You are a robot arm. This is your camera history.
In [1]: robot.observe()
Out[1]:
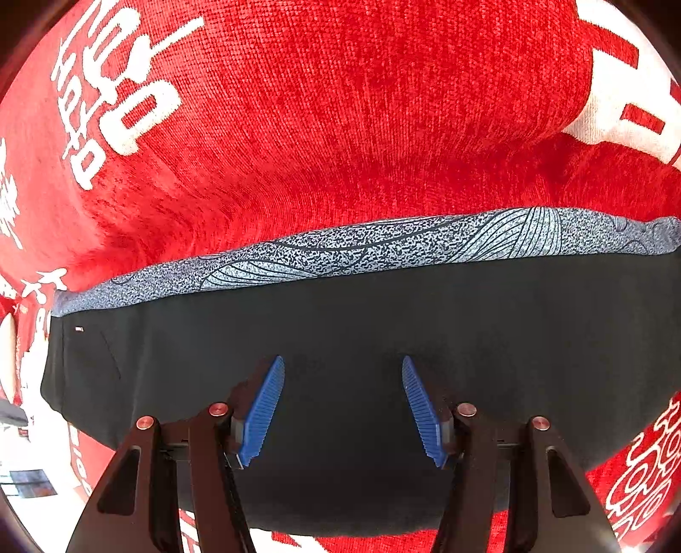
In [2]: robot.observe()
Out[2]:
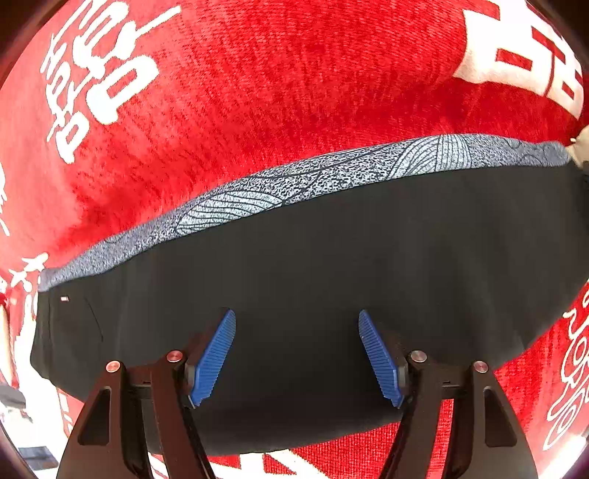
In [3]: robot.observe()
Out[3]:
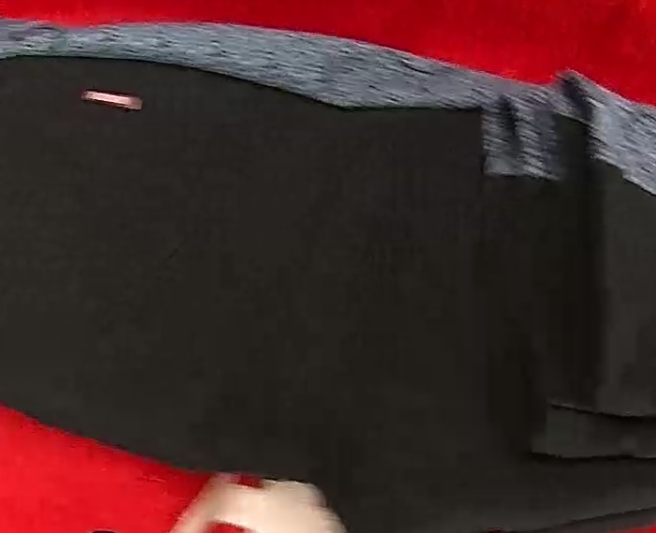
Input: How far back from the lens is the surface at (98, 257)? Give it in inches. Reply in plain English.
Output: Approximately 8.1 in.
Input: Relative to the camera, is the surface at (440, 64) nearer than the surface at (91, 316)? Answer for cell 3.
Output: no
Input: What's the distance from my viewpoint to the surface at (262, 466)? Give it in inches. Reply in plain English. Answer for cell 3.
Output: I'd estimate 7.3 in.
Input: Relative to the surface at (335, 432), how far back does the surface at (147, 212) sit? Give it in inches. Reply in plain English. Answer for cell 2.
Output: The surface at (147, 212) is farther by 4.1 in.
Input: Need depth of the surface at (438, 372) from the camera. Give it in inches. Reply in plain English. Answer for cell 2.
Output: Somewhere near 2.4 in.
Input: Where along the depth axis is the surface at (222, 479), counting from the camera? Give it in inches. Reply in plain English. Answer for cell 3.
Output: 7.6 in or so.
